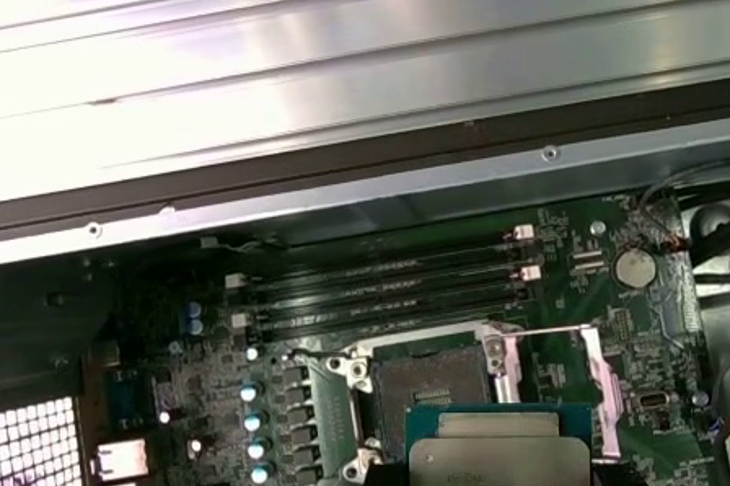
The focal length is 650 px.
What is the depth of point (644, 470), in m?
0.325
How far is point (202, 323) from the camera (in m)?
0.335
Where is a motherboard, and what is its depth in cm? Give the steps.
Position in the image: (277, 361)
Edge pixels: (114, 426), (706, 363)
Size in pixels = sqrt((706 - 114)**2 + (426 - 363)**2) = 595 px
Actual size ~ 30.1 cm
Distance = focal length * actual size / size in pixels = 650 * 30.1 / 595 = 32.9 cm
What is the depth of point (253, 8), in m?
0.368
